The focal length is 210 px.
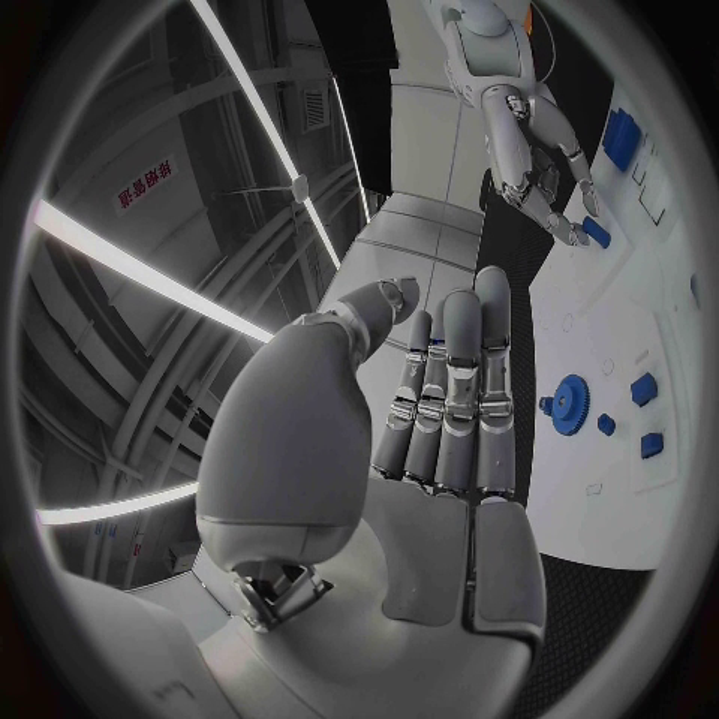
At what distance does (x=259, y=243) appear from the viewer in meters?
2.132

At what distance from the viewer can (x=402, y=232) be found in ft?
6.567

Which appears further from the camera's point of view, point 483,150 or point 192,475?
point 192,475

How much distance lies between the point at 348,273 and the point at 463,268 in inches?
40.63

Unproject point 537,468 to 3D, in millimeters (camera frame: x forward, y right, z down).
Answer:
(204, 241, 121)

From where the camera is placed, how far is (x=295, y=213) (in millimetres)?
2340

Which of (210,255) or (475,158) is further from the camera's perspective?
(210,255)

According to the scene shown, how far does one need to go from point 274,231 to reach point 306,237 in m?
0.451

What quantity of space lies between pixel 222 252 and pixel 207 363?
1.160 meters

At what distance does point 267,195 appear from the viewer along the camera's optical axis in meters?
2.292

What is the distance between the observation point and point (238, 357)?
91.60 inches

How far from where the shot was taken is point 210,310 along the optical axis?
4.152 feet

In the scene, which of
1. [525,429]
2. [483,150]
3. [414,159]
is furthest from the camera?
[414,159]

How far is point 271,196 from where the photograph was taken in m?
2.354

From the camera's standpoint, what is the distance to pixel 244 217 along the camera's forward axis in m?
2.295

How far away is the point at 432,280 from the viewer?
5.278 feet

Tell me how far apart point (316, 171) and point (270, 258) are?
6.988ft

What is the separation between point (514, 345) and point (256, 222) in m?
3.148

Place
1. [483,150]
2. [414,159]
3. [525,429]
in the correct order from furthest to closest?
[414,159] > [483,150] > [525,429]

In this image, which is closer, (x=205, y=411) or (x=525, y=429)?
(x=525, y=429)

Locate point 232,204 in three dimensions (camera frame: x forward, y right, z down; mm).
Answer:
(2074, -1732, -1649)

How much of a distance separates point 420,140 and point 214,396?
10.361 ft

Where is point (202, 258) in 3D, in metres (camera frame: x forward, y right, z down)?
(1.749, -1.796, -0.905)
